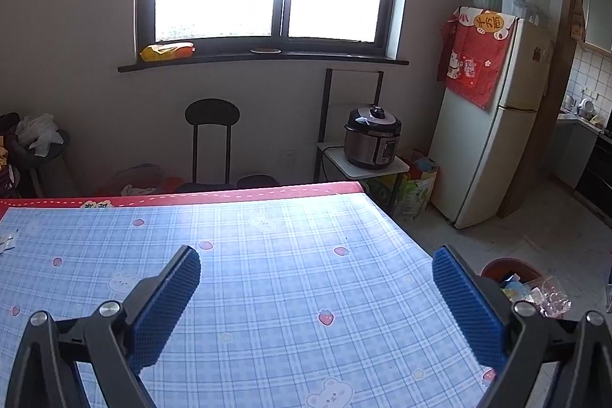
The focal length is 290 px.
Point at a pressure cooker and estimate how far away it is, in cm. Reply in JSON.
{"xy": [373, 130], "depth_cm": 133.5}
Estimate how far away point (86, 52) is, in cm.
91.7
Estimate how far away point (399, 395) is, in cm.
31.0
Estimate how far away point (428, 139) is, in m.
2.03
